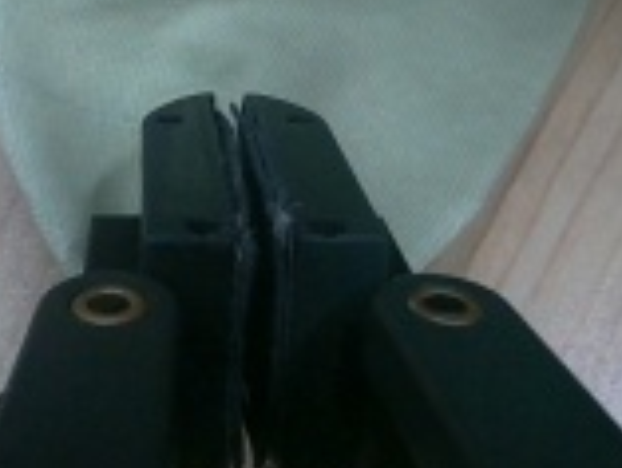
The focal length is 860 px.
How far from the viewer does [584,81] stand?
0.125 meters

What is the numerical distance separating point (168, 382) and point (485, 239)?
0.061m

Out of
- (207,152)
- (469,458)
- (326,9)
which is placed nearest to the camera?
(469,458)

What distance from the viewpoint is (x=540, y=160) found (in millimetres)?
120

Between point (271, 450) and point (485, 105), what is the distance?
0.052m

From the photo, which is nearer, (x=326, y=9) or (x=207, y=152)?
(x=207, y=152)

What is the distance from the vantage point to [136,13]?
0.104 m

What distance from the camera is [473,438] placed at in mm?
59

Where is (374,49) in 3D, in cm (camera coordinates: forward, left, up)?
(10.8, -0.7, 2.3)

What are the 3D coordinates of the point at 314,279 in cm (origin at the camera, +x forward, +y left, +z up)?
(7.3, 0.0, -0.4)

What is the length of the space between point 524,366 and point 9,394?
3.7cm

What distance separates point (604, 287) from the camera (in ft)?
0.380

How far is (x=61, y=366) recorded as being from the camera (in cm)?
6.1

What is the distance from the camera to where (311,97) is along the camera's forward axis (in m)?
0.105

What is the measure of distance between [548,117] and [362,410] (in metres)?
0.059

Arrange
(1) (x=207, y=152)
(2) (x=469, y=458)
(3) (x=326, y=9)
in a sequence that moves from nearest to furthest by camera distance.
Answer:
(2) (x=469, y=458) < (1) (x=207, y=152) < (3) (x=326, y=9)

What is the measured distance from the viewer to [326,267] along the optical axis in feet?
0.238

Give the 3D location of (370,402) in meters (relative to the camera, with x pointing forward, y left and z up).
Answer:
(0.076, -0.004, -0.014)

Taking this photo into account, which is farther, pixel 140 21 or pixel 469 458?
pixel 140 21

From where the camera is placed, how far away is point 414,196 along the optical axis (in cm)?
10.3

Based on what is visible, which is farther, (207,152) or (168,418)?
(207,152)
